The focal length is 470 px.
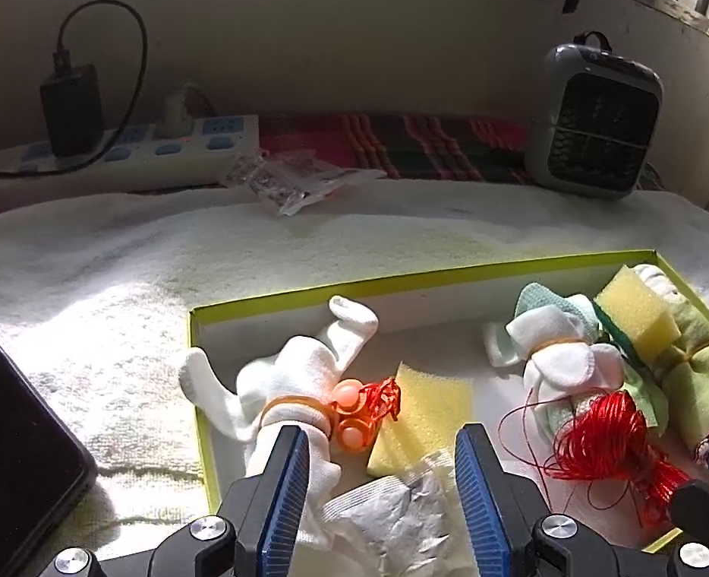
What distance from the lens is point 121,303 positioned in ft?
0.715

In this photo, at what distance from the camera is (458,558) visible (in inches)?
5.42

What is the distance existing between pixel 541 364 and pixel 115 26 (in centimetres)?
43.7

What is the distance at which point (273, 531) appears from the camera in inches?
3.14

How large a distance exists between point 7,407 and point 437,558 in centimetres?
18.4

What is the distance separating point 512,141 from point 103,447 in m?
0.458

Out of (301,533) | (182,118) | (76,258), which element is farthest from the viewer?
(182,118)

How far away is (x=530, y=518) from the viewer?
7.7 centimetres

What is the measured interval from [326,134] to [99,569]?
400 mm

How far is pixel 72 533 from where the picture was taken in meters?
0.139

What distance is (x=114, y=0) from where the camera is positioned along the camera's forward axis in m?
0.326

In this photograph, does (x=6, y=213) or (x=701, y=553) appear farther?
(x=6, y=213)

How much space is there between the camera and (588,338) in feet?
0.603

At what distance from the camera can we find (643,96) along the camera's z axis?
12.39 inches

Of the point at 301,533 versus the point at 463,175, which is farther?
the point at 463,175

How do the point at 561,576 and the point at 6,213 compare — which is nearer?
the point at 561,576

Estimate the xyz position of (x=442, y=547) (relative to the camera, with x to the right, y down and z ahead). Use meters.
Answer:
(0.028, 0.083, 0.132)

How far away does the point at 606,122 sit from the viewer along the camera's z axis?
0.334 metres

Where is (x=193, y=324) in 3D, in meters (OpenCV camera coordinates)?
(-0.065, 0.014, 0.181)

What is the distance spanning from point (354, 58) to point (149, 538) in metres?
0.427

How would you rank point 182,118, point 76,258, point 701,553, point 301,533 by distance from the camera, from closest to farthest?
point 701,553, point 301,533, point 76,258, point 182,118

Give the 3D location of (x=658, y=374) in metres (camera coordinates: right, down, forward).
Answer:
(0.151, 0.041, 0.196)

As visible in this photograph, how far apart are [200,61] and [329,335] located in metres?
0.333
